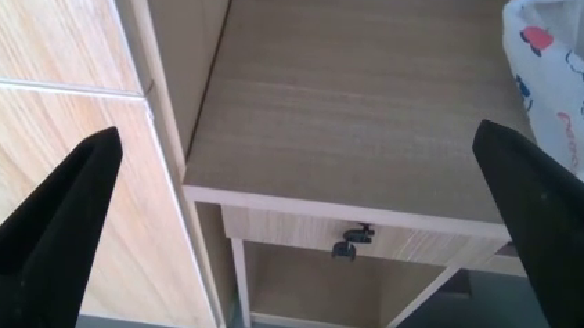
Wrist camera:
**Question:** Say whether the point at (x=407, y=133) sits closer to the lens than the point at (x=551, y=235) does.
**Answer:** no

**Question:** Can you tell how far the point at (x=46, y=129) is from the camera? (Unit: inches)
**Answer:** 14.0

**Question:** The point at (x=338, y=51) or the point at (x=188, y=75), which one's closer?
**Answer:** point at (x=188, y=75)

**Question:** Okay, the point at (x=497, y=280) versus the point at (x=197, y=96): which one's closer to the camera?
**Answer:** point at (x=197, y=96)

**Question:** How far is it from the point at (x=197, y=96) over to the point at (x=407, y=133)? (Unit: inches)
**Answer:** 8.2

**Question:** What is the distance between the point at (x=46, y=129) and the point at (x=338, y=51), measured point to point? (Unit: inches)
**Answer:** 12.2

